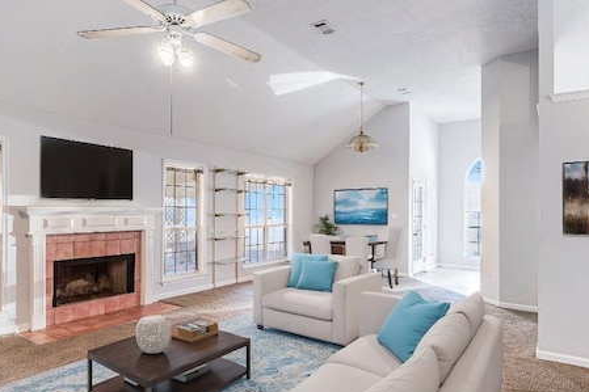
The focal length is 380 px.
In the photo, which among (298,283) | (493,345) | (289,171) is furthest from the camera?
(289,171)

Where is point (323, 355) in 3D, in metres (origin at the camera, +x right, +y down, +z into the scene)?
(0.26, 1.49, 3.56)

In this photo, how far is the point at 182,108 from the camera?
17.7 feet

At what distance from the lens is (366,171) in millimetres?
8663

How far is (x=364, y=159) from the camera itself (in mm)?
8713

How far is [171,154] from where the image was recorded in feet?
19.4

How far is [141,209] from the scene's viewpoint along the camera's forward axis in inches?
206

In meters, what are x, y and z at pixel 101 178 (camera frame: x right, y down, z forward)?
(-2.54, -0.22, 4.89)

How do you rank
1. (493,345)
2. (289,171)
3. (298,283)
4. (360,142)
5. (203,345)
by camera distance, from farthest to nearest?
(289,171)
(360,142)
(298,283)
(203,345)
(493,345)

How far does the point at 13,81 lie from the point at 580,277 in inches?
227

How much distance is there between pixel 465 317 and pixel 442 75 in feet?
17.2

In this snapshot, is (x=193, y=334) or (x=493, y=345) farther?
(x=193, y=334)

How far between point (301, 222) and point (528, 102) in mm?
4922

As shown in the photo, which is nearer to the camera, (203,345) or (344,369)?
(344,369)

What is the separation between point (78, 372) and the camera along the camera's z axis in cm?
301

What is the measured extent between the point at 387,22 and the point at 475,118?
5544 millimetres

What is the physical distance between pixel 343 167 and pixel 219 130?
3614 mm

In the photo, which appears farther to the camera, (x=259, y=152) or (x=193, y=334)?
(x=259, y=152)

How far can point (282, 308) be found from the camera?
404cm

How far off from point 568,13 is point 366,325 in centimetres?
398

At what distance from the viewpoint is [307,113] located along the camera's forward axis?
23.7ft

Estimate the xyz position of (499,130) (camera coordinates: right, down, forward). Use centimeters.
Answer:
(288, -92, 572)

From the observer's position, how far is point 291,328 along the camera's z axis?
157 inches
